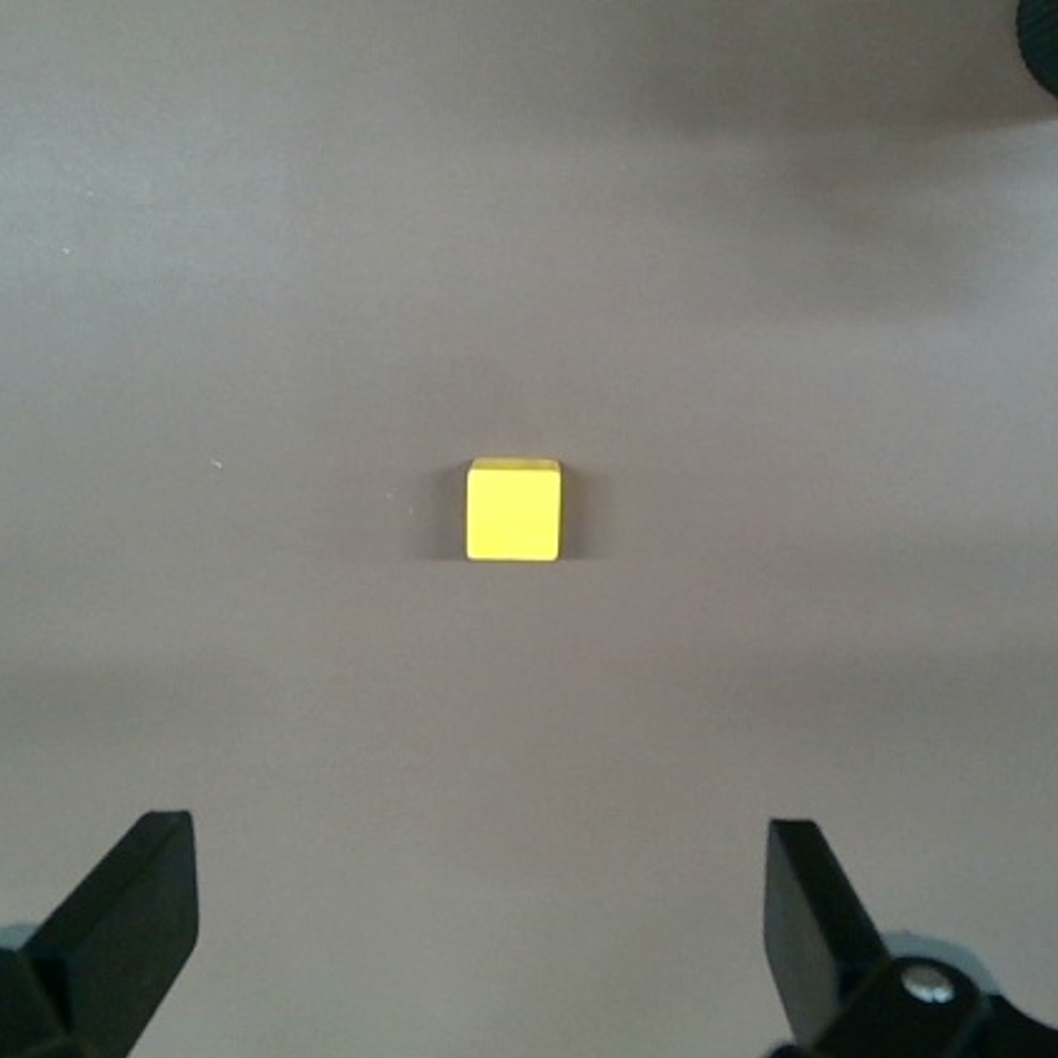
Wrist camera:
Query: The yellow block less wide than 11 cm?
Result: yes
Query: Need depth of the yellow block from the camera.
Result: 52.0 cm
